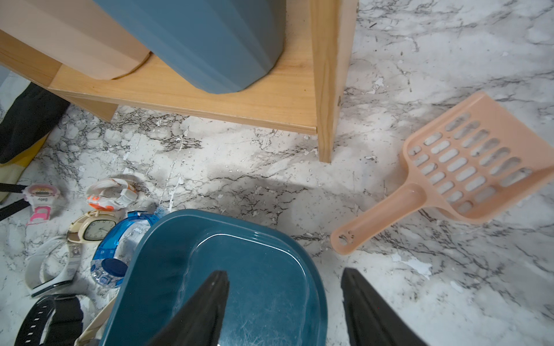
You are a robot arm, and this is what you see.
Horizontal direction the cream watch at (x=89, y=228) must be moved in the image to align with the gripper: right.
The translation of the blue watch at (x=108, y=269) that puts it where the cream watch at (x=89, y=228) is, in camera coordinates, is 40 mm left, 36 mm up and 20 mm forward.
